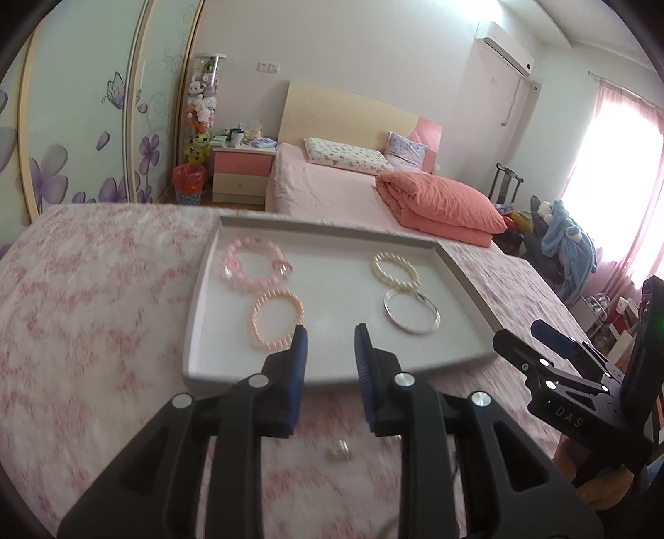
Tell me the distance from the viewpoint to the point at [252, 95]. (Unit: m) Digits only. 1.6
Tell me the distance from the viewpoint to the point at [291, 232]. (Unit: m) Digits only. 0.3
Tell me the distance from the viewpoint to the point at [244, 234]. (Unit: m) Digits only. 0.3
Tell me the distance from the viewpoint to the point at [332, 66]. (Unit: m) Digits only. 1.6
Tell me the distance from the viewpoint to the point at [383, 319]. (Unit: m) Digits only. 0.3
